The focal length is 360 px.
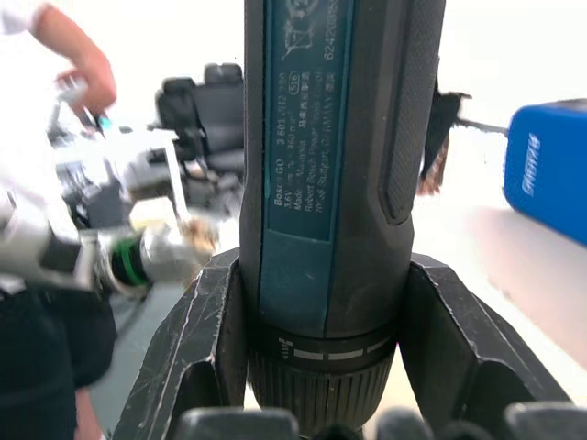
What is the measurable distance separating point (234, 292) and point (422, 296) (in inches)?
1.51

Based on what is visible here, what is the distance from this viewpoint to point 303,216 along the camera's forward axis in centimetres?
6.4

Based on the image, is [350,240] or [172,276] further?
[172,276]

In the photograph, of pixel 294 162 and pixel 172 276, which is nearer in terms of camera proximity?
pixel 294 162

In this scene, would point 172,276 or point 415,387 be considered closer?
point 415,387

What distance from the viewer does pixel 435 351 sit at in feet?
0.219

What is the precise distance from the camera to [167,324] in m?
0.063

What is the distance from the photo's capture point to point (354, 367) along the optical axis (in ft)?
0.247

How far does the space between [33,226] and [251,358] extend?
319 mm

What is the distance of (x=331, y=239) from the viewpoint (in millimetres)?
64

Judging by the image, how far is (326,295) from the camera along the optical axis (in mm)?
68

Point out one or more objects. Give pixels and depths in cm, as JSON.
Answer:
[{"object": "electric screwdriver", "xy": [336, 164], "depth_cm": 6.0}]

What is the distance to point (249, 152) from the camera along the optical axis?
2.61 inches

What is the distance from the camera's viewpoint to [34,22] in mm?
671

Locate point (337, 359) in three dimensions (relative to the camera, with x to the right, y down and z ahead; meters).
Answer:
(0.009, 0.029, 0.074)

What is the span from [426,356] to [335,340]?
0.060ft

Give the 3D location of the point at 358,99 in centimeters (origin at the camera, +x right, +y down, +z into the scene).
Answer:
(1.0, -1.9, 5.7)

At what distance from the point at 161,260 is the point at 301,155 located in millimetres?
321
